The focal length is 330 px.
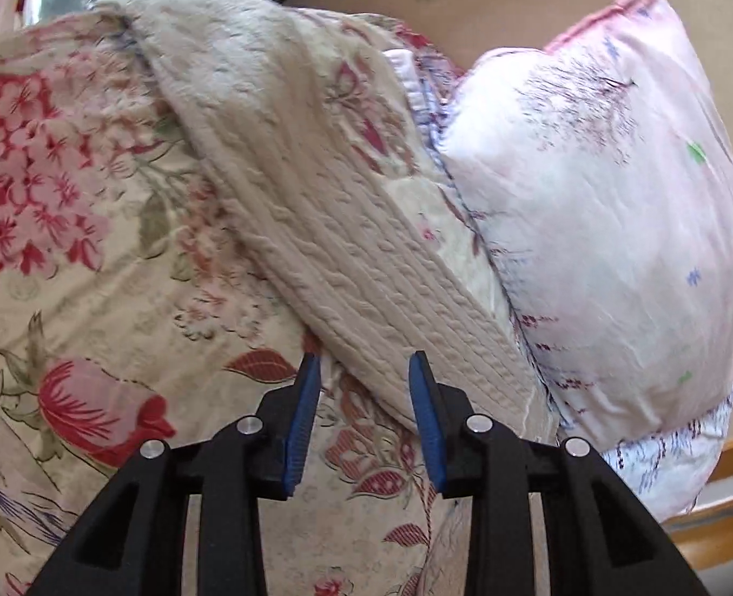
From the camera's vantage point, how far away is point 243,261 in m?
0.126

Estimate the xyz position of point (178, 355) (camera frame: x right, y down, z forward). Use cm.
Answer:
(-6.3, 2.0, 9.7)

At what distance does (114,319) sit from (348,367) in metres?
0.102

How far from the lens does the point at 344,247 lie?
0.532ft

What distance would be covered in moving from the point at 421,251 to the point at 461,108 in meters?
0.164

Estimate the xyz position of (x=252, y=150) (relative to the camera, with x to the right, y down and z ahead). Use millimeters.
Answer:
(-47, -61, 122)

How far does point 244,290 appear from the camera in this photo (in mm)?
124

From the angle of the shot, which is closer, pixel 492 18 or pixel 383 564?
pixel 383 564

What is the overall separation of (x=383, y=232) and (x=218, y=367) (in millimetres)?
121

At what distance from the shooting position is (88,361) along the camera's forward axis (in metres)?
0.072

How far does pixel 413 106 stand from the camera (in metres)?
0.266

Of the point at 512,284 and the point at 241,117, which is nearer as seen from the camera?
the point at 241,117

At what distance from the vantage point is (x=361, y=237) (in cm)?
17.4

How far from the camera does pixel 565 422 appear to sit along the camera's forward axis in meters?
0.371

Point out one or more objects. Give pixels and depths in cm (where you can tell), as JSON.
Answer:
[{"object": "floral bedspread", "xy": [44, 252]}, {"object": "sweater", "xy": [346, 264], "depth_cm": 16.0}]

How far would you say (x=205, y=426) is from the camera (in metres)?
0.100

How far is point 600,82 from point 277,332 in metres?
0.329

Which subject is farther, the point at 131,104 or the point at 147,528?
the point at 131,104
